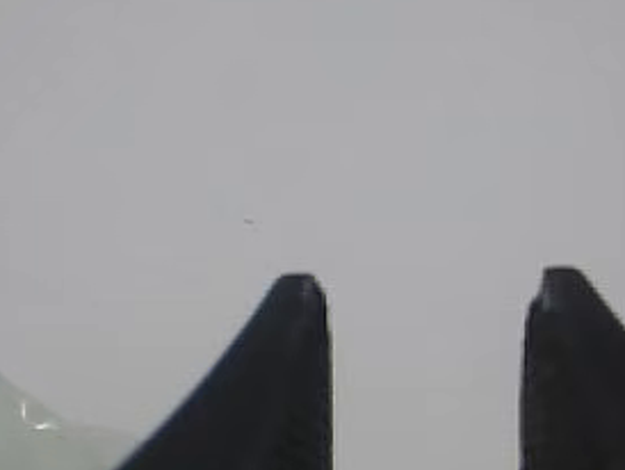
Query: If I'm looking through this camera, how far away is the point at [345, 279]? Give it in inches. Roughly is fine. Answer in JSON.
Result: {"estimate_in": 18}
Query: Please give distance of the point at [160, 94] from the point at [416, 80]. Give it in inches. Roughly is fine. Answer in JSON.
Result: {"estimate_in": 6}
Query: How far back from the lens is the point at [354, 17]? Give it in inches. Roughly is fine. Answer in JSON.
Result: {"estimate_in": 29}
Query: Judging by depth only, is the point at [286, 10] nearer to the viewer than the point at [295, 165]? Answer in JSON.
Result: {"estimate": false}
Query: Could you work out the distance between the point at [459, 185] and the point at [345, 279]? Give it in inches. Roughly is fine. Answer in JSON.
Result: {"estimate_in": 4}
Query: distance the point at [354, 17] and the point at [286, 10]
Give it in inches. Roughly is fine. Answer in JSON.
Result: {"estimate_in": 2}
Query: Depth difference? the point at [160, 94] vs. the point at [459, 185]. Give it in inches. Roughly is fine. Answer in JSON.
Result: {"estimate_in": 4}
Query: depth of the point at [416, 80]
Give it in inches. Roughly is fine. Answer in JSON.
Result: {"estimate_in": 25}
